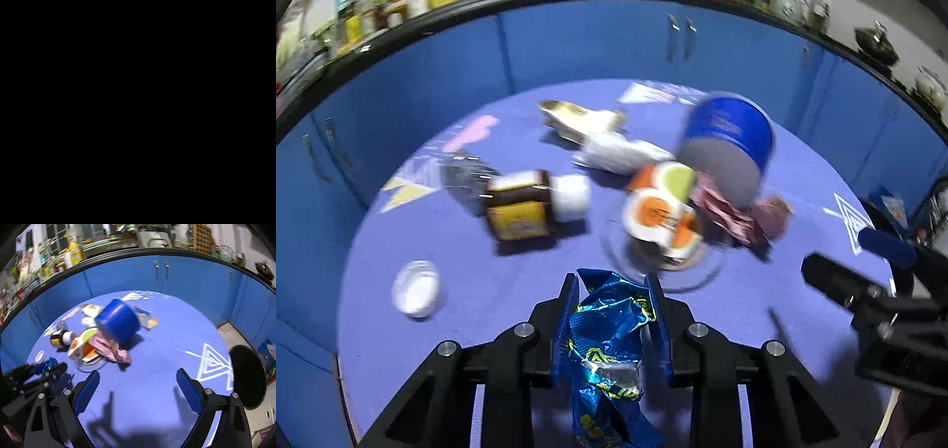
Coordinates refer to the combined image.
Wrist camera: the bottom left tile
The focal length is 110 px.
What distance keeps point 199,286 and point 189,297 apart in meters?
0.119

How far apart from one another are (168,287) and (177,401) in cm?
59.2

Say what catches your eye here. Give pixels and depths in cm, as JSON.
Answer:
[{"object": "blue tub", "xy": [118, 323], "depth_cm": 16.1}]

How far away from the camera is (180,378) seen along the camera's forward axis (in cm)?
10.0

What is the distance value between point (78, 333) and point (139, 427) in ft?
0.860

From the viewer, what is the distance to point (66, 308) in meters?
0.452

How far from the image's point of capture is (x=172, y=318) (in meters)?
0.252

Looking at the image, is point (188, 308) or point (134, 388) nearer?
point (134, 388)

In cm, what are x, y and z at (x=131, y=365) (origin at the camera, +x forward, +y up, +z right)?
(17.6, -4.2, -1.1)

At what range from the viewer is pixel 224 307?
799 millimetres

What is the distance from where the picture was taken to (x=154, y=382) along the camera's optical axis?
15.1 cm

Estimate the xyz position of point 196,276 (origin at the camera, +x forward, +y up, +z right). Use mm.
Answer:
(525, 421, 384)

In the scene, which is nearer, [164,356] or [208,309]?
[164,356]

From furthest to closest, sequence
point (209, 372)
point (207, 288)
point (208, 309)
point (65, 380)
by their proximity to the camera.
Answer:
point (208, 309) → point (207, 288) → point (65, 380) → point (209, 372)

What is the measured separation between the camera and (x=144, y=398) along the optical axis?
5.33 inches

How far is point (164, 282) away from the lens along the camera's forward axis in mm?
516

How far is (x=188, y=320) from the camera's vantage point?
241mm

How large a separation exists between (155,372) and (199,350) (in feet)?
0.317
